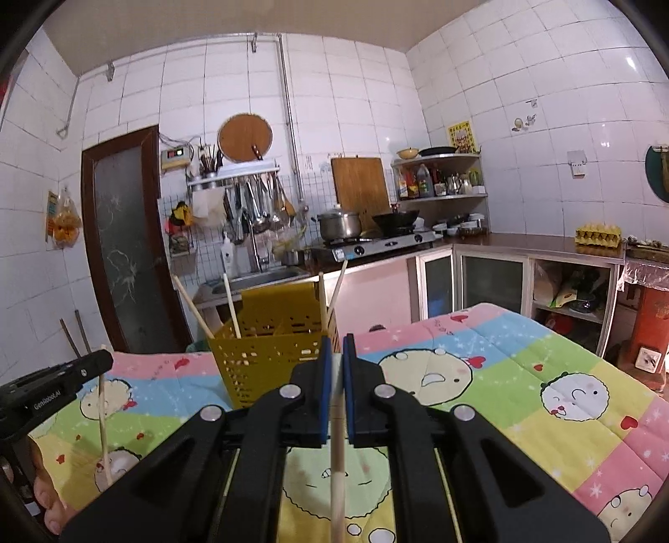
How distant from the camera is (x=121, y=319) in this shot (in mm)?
1311

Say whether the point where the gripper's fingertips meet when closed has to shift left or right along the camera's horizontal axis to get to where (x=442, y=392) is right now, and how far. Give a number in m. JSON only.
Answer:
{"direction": "right", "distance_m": 0.140}

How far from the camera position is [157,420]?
279 mm

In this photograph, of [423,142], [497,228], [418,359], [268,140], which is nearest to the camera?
[418,359]

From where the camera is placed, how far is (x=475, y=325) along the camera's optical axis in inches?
16.96

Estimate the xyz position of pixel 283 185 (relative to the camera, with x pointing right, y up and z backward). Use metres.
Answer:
(-0.346, 0.597, -1.642)

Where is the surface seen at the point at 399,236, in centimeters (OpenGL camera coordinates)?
(38.3, 22.6, -148.1)

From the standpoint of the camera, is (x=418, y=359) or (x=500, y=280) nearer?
(x=418, y=359)

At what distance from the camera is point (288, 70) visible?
1.506 metres

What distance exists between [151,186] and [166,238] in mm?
364

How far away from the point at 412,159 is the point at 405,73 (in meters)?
1.130

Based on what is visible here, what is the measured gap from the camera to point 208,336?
0.936 ft

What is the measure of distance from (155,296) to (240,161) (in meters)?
1.058

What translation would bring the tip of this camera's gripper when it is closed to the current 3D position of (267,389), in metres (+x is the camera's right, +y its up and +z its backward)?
(-0.085, -0.108, -0.162)

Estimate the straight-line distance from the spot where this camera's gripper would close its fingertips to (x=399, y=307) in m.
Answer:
1.438

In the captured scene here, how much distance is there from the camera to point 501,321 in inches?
16.04

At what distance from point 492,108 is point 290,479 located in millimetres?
2301

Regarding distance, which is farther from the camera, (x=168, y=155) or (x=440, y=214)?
(x=440, y=214)

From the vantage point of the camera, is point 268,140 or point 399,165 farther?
point 399,165

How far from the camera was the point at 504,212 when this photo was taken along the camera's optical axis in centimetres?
164.4

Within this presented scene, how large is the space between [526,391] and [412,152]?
1972 mm

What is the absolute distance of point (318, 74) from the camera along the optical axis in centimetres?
161.7

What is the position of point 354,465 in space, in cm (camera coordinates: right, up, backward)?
(2.0, -19.6, -21.2)

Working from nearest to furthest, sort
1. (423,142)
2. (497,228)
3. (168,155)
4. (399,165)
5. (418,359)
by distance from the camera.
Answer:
(418,359), (168,155), (497,228), (399,165), (423,142)

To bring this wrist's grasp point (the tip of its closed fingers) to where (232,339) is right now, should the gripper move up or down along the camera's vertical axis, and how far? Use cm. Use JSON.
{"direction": "down", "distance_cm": 4.0}

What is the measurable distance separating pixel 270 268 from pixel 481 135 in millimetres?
1919

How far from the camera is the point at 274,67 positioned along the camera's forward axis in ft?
4.812
